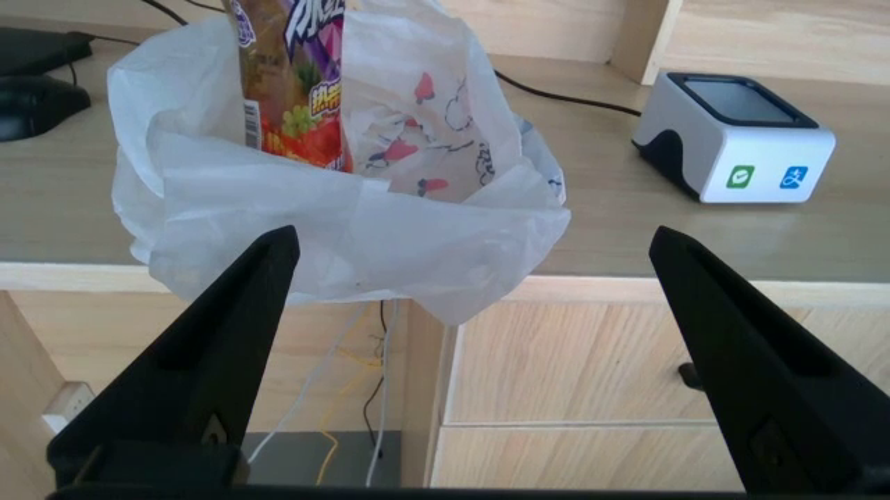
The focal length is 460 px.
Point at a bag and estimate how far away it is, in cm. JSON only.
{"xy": [202, 200], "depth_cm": 18.2}
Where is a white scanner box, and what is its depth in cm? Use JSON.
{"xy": [725, 138], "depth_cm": 31.5}
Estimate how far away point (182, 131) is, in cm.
20.6
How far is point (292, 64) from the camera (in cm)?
22.8
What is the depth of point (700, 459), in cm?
39.6
